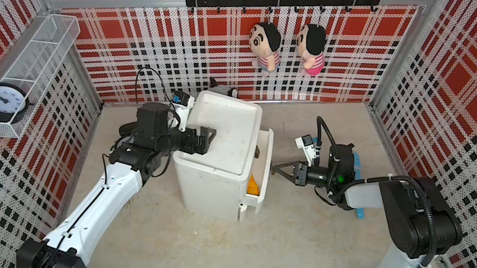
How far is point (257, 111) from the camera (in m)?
0.876
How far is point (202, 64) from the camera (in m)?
1.146
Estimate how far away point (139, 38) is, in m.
1.042
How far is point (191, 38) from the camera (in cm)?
105.0
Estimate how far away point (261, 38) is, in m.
0.930
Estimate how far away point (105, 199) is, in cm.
48.8
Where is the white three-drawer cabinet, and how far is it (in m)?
(219, 181), 0.733 m
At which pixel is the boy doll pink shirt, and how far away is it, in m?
(312, 39), 0.949 m
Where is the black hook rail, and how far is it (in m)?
(244, 2), 0.905 m
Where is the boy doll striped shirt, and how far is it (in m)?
(265, 38), 0.929 m
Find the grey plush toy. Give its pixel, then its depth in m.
(231, 91), 0.974 m
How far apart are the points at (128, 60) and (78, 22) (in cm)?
23.4
